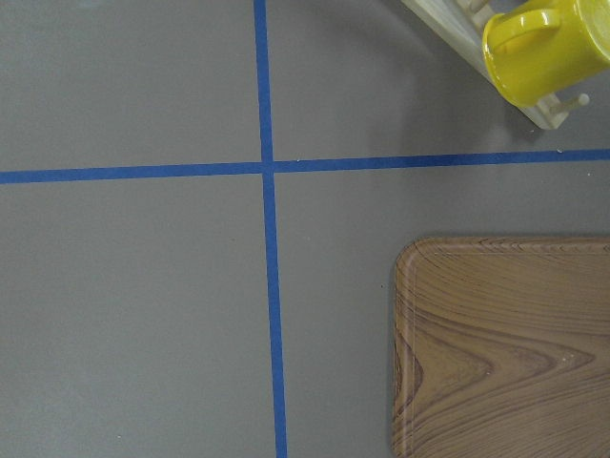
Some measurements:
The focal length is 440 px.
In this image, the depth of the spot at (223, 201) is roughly 0.384 m.
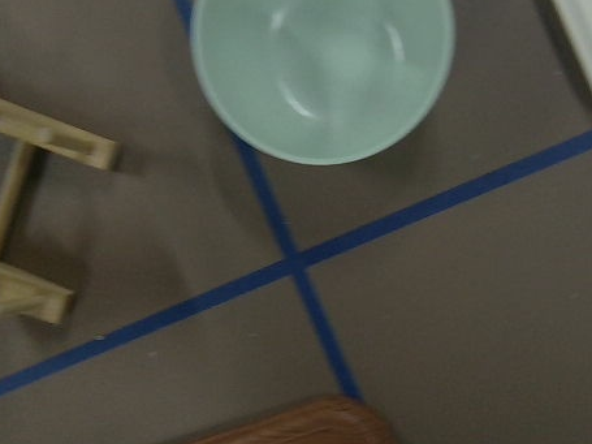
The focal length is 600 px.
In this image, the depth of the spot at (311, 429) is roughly 0.349 m.
